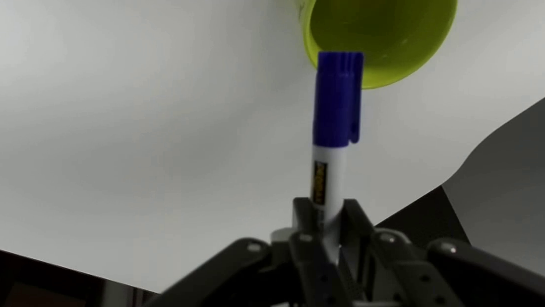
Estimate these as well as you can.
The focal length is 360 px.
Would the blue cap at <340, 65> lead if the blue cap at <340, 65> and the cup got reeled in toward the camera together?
yes

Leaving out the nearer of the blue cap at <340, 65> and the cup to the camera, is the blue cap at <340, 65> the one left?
no

